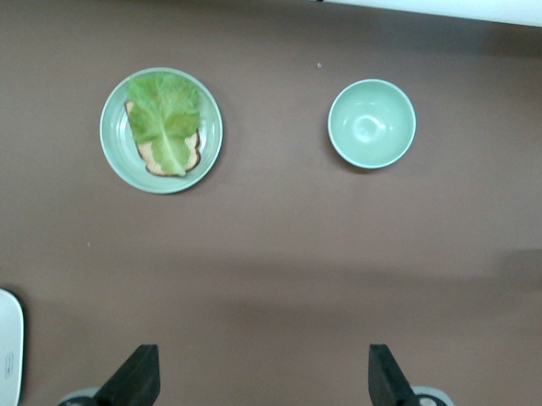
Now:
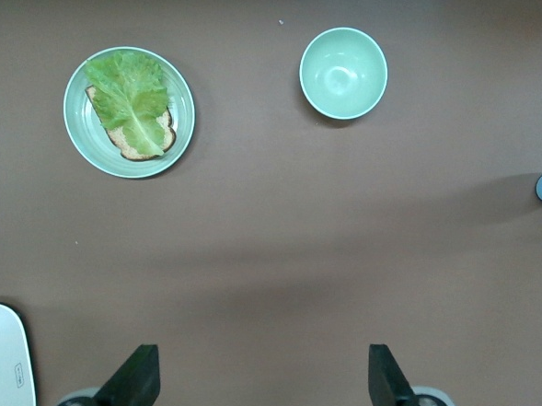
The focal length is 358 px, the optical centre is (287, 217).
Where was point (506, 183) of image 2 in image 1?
[523, 255]
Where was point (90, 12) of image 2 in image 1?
[143, 33]
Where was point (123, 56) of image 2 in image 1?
[164, 78]
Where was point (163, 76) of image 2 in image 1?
[198, 101]
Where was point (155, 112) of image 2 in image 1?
[184, 133]
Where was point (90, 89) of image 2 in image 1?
[129, 103]
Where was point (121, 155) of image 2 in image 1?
[146, 168]
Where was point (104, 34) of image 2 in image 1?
[151, 54]
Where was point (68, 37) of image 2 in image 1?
[118, 53]
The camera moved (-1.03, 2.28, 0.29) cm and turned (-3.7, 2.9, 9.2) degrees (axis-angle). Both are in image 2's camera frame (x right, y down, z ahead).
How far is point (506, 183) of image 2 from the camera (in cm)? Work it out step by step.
Match in image 1: (523, 255)
Lens distortion: small
Corrected for the turn = (523, 255) rotated by (3.7, -2.9, -9.2) degrees = (499, 196)
Shift in y = 196 - 183 = 13 px
Pixels from centre = 196 - 217 = -21 px
Depth = (focal length * move down - pixels from centre * move ahead) / shift = (358 * 2.28 - (-21) * 0.29) / 13 = (816.24 - (-6.09)) / 13 = 822.33 / 13 = 63.3 cm
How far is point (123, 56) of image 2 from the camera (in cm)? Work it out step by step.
Match in image 1: (164, 78)
Lens distortion: small
Corrected for the turn = (164, 78) rotated by (3.7, -2.9, -9.2) degrees = (116, 72)
Shift in y = 72 - 56 = 16 px
Pixels from centre = 72 - 217 = -145 px
Depth = (focal length * move down - pixels from centre * move ahead) / shift = (358 * 2.28 - (-145) * 0.29) / 16 = (816.24 - (-42.05)) / 16 = 858.29 / 16 = 53.6 cm
